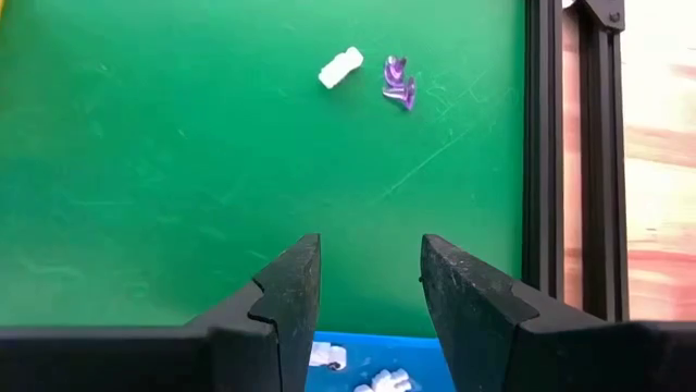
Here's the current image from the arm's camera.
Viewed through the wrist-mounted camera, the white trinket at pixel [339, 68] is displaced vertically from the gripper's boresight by 5 cm up.
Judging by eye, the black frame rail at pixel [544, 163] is 25 cm from the camera.
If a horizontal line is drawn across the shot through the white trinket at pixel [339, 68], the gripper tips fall below it.
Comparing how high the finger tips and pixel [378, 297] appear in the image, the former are higher.
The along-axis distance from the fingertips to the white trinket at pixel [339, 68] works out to 16 cm.
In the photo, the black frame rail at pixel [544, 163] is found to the right of the gripper.
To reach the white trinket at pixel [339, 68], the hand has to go left.
